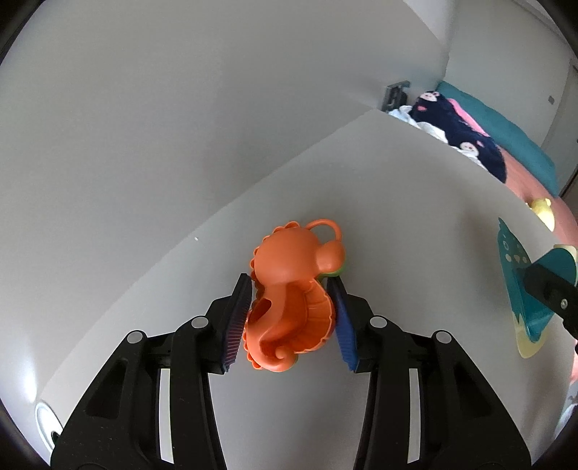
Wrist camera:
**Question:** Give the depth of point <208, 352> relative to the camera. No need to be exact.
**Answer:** 65 mm

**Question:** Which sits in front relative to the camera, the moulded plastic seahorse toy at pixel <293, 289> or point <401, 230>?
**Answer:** the moulded plastic seahorse toy at pixel <293, 289>

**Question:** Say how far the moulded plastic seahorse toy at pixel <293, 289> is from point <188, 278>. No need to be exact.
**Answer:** 76 mm

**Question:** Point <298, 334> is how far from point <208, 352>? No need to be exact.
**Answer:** 45 mm

